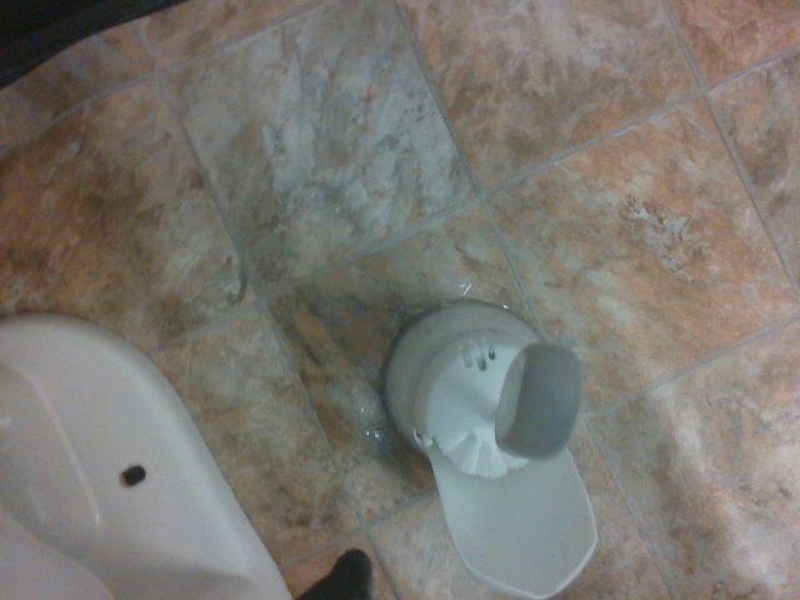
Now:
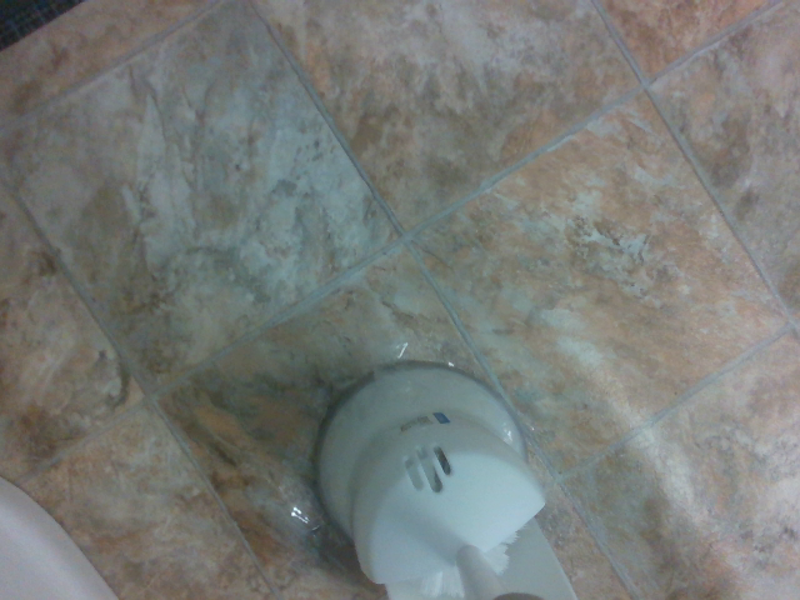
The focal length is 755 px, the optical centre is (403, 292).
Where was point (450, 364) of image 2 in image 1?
[505, 306]
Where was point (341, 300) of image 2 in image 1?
[422, 241]
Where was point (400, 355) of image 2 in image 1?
[464, 293]
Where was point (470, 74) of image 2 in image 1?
[556, 64]
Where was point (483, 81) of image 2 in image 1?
[565, 71]
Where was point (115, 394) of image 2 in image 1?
[235, 293]
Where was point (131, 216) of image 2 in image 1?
[267, 150]
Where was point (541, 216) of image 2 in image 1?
[599, 191]
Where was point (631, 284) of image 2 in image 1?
[669, 258]
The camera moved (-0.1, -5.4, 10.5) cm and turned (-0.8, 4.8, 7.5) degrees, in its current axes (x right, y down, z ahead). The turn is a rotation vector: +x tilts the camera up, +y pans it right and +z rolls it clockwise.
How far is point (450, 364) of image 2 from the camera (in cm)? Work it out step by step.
Match in image 1: (505, 306)
Lens distortion: small
With the camera's turn undone = (505, 306) rotated by (0.8, -4.8, -7.5) degrees = (442, 286)
Shift in y = 286 − 364 = -78 px
Pixels from centre = 286 − 292 = -6 px
Depth = (focal length × move down − pixels from centre × move ahead) / shift = (755 × (-5.4) − (-6) × 10.5) / (-78) = (-4077 − (-63)) / (-78) = -4014 / (-78) = 51.5 cm
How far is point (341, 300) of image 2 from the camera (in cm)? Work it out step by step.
Match in image 1: (422, 241)
Lens distortion: small
With the camera's turn undone = (422, 241) rotated by (0.8, -4.8, -7.5) degrees = (351, 232)
Shift in y = 232 − 300 = -68 px
Pixels from centre = 232 − 292 = -60 px
Depth = (focal length × move down − pixels from centre × move ahead) / shift = (755 × (-5.4) − (-60) × 10.5) / (-68) = (-4077 − (-630)) / (-68) = -3447 / (-68) = 50.7 cm
